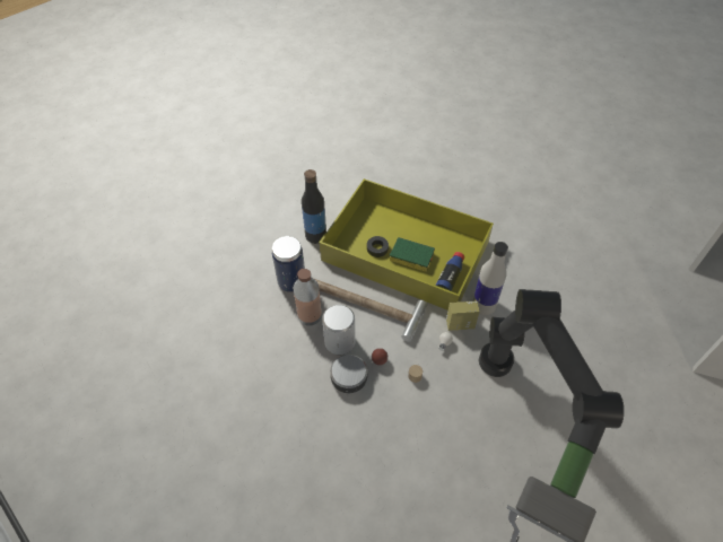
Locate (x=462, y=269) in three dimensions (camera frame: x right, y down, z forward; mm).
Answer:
(265, -4, 1555)

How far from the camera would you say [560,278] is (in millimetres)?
1541

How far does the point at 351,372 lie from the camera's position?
4.391 feet

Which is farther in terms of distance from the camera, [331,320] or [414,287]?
[414,287]

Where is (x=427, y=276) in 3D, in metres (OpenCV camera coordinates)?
(0.172, 0.013, 1.541)

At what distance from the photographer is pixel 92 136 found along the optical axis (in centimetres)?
188.0

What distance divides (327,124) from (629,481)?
131.9 cm

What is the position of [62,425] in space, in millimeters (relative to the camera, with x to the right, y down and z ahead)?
(-655, 338, 1300)

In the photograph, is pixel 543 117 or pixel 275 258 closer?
pixel 275 258

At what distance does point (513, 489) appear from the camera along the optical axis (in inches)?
47.86

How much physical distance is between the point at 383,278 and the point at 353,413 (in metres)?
0.361

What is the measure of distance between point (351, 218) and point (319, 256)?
0.527ft

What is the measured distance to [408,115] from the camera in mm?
1940

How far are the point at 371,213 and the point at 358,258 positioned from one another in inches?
8.99

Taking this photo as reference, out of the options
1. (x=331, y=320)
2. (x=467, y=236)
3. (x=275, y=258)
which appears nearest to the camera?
(x=331, y=320)

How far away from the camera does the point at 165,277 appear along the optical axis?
154.3 centimetres

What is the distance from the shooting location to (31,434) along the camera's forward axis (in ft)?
4.223

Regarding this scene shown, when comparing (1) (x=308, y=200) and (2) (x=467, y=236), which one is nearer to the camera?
(1) (x=308, y=200)

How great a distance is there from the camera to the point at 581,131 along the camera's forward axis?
189.2cm

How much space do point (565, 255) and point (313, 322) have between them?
69.8 centimetres

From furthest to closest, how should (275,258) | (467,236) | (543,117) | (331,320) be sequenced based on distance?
(543,117), (467,236), (275,258), (331,320)

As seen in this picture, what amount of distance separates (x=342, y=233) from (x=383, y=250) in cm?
13.5

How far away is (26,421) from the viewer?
130.4 centimetres
